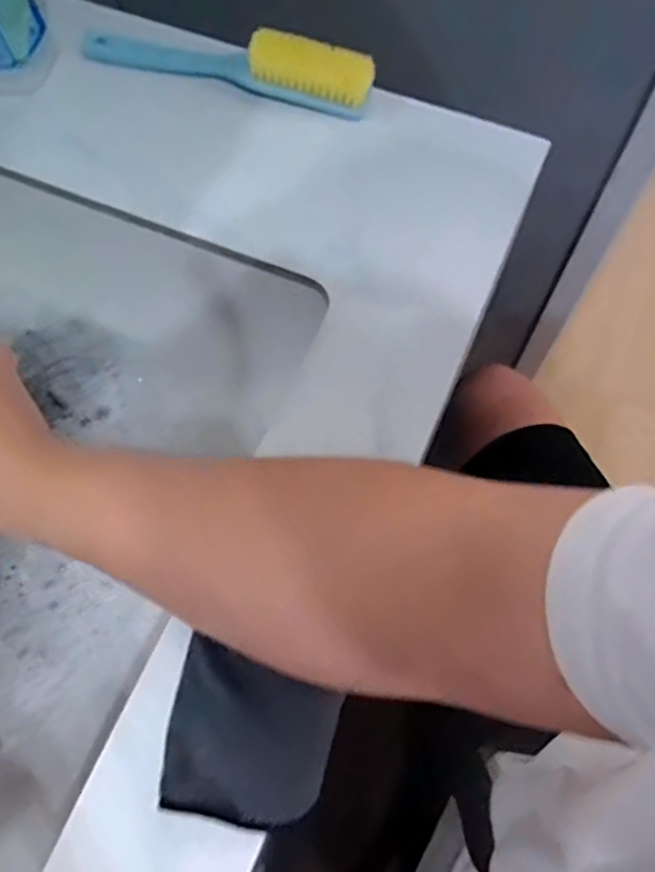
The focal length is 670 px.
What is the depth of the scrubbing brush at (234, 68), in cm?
49.2
